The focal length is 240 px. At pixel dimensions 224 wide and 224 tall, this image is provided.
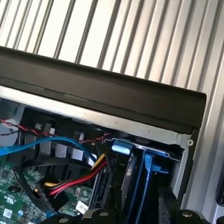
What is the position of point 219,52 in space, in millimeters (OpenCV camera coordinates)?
(165, -92, 353)

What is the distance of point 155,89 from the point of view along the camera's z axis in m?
0.196

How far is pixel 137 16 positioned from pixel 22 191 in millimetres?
333

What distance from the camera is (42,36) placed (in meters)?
0.414

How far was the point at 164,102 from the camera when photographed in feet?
0.629

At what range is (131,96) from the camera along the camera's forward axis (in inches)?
7.76

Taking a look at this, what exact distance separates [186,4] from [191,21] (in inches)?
1.15

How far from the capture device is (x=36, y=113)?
0.937 ft

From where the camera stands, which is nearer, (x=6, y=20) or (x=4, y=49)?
(x=4, y=49)

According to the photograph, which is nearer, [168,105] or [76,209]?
[168,105]

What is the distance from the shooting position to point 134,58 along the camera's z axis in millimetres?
378

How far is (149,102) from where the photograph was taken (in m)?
0.194

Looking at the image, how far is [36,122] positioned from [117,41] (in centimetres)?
19.1

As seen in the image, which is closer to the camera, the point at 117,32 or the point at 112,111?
the point at 112,111

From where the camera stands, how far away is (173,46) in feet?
1.205

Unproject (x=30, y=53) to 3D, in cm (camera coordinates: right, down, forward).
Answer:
(-7.8, -5.6, 22.7)

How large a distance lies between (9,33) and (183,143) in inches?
14.90

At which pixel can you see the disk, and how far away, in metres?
(129, 182), 0.216 metres
